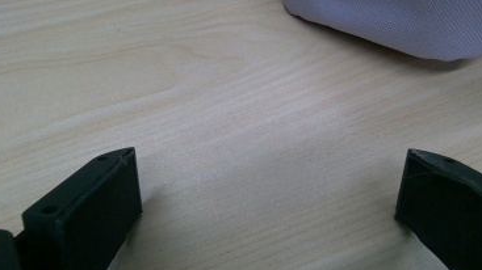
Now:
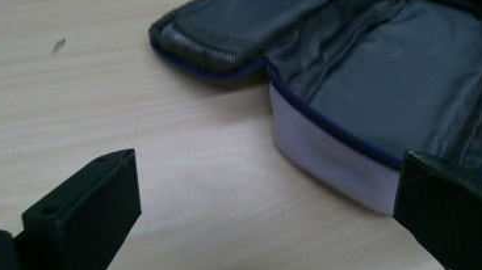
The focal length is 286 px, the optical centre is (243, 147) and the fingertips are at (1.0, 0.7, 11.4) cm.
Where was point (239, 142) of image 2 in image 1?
[242, 11]
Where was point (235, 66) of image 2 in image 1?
out of view
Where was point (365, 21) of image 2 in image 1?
out of view
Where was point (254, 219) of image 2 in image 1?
[267, 85]
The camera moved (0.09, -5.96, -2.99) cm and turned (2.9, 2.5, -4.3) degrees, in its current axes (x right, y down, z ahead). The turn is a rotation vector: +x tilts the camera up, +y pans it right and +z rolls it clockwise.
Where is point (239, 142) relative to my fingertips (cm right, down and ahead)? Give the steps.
Match in image 1: (242, 11)
Lens distortion: small
With the camera's turn undone = (242, 11) rotated by (-2.9, -2.5, 4.3) degrees = (239, 28)
Parallax in y = 28 - 142 = -114 px
Pixels from centre = 28 - 147 = -119 px
Depth = (focal length × move down - pixels from centre × move ahead) / parallax = (286 × (-5.96) - (-119) × (-2.99)) / (-114) = (-1704.56 - 355.81) / (-114) = -2060.37 / (-114) = 18.1 cm
Right of the camera = (x - centre x) × depth / focal length = (239 - 243) × 18.1 / 286 = -0.3 cm
Down from the camera = (y - centre y) × depth / focal length = (142 - 147) × 18.1 / 286 = -0.3 cm
Offset = (right, down, depth) - fingertips = (-0.3, -0.3, 18.1) - (1.0, 0.7, 11.4) = (-1.3, -1.0, 6.7) cm
If I closed now, would that point be between the fingertips? no
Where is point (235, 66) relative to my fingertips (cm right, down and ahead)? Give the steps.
Match in image 1: out of view, so can't triangulate
Estimated depth ≈ 16.9 cm
Right of the camera = (x - centre x) × depth / focal length = (235 - 243) × 16.9 / 286 = -0.5 cm
Down from the camera = (y - centre y) × depth / focal length = (66 - 147) × 16.9 / 286 = -4.8 cm
Offset = (right, down, depth) - fingertips = (-0.5, -4.8, 16.9) - (1.0, 0.7, 11.4) = (-1.5, -5.5, 5.5) cm
If I closed now, would that point be between the fingertips? no
